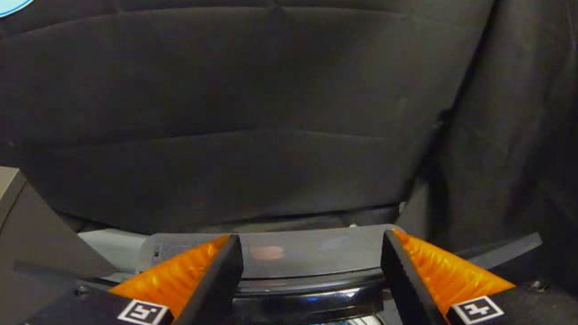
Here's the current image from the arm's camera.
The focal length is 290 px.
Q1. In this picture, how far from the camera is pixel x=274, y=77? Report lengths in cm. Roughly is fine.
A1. Roughly 55 centimetres.

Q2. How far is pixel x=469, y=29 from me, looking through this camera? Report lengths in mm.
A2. About 519 millimetres.

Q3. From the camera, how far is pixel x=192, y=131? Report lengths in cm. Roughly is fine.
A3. Pixel x=192, y=131 sits about 61 centimetres away.

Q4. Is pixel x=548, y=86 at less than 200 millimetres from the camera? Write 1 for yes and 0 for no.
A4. 0

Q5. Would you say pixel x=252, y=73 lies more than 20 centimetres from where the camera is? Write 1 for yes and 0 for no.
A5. 1

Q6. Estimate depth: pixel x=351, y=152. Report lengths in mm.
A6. Around 754 millimetres.

